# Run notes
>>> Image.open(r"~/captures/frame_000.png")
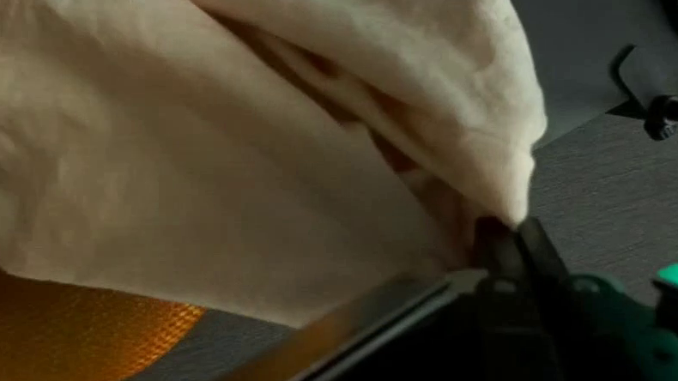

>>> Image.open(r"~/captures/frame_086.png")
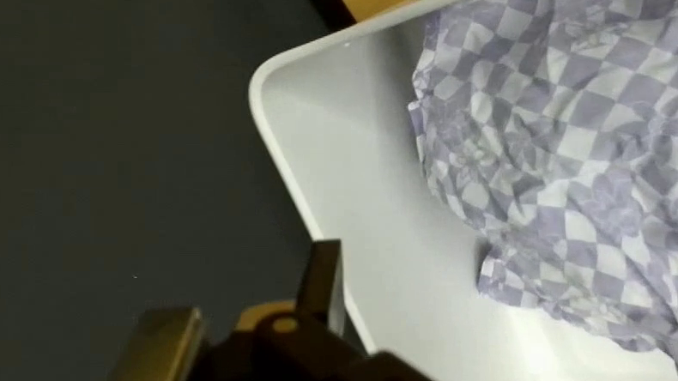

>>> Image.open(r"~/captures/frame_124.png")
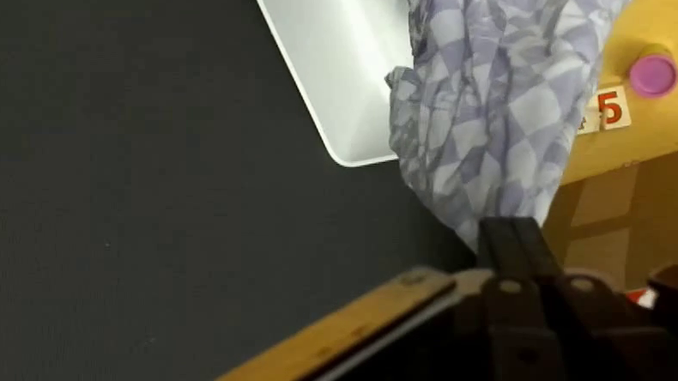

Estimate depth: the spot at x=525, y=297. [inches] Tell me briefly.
The camera is 4.8 in from the spot at x=525, y=297.
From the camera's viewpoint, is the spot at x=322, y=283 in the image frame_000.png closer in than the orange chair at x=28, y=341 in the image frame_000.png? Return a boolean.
True
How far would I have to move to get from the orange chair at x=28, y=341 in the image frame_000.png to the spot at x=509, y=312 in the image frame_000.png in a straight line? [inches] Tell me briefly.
Roughly 13.6 in in a straight line.
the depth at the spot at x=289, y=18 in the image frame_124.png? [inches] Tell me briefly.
Roughly 28.8 in.
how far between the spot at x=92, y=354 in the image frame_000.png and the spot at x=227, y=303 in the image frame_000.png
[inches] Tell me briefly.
Around 8.2 in, point to point.
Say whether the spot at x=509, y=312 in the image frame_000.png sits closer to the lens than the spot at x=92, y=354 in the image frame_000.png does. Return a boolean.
True
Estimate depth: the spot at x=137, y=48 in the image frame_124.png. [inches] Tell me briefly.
26.2 in, roughly.
